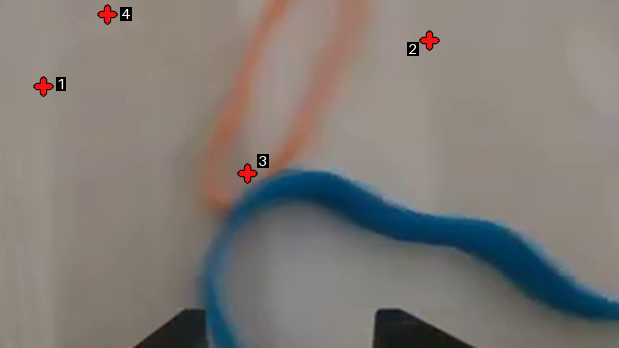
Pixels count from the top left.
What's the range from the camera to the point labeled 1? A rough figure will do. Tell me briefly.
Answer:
It's roughly 0.15m from the lens.
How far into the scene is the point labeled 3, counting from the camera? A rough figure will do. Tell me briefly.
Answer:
Maybe 0.16m.
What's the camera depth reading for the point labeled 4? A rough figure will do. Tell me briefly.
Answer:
About 0.16m from the camera.
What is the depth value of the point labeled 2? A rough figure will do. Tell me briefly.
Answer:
Depth: 0.19m.
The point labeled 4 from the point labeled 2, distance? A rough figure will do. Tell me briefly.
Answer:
Straight line: 0.09m.
